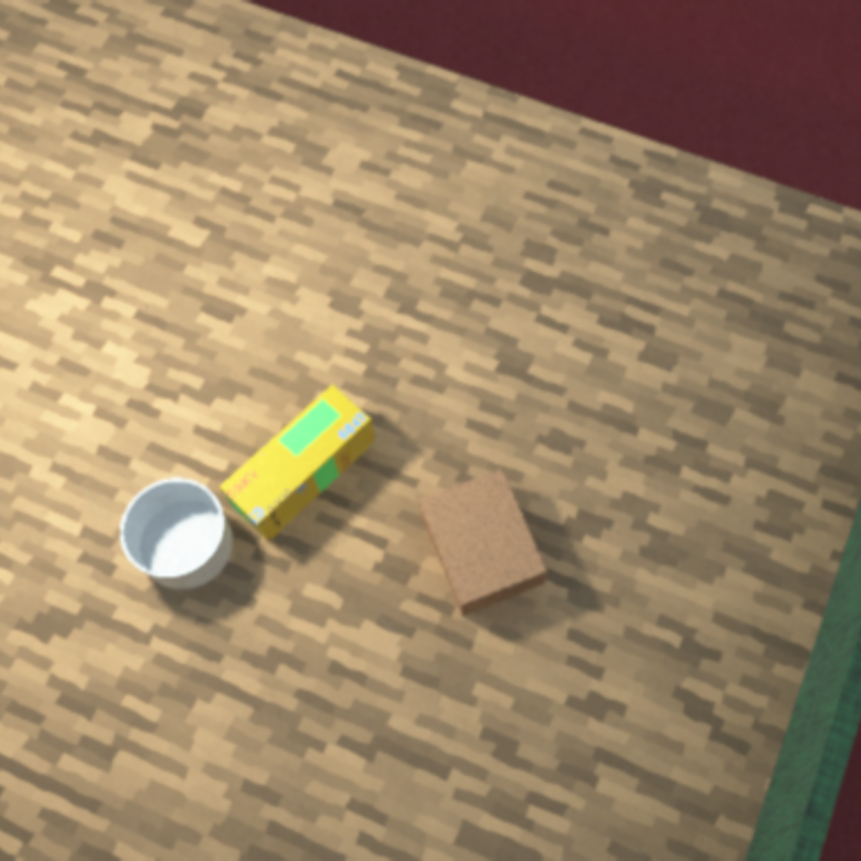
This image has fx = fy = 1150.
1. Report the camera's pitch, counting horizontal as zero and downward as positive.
67°.
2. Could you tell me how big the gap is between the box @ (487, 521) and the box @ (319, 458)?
9.2 cm.
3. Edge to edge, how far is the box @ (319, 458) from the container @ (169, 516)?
0.9 cm.
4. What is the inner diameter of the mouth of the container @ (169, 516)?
9.6 cm.
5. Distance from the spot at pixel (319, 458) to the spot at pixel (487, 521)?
17.9 cm.
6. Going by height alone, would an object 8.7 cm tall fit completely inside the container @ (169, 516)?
No.
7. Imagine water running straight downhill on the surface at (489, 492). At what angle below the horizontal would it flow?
0°.
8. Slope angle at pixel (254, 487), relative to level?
0°.
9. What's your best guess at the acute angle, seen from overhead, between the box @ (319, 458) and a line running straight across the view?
45°.
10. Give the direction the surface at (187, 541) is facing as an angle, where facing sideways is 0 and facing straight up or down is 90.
90°.
